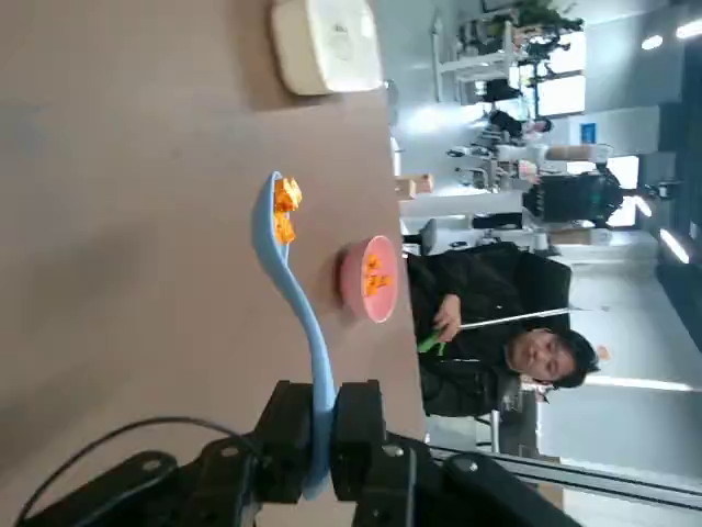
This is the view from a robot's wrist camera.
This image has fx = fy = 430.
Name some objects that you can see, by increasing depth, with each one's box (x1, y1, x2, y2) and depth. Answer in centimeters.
1. white plastic container: [272, 0, 383, 96]; 48.1 cm
2. pink bowl: [340, 235, 398, 323]; 69.6 cm
3. orange food piece: [366, 254, 382, 271]; 70.3 cm
4. black office chair: [467, 244, 573, 452]; 161.3 cm

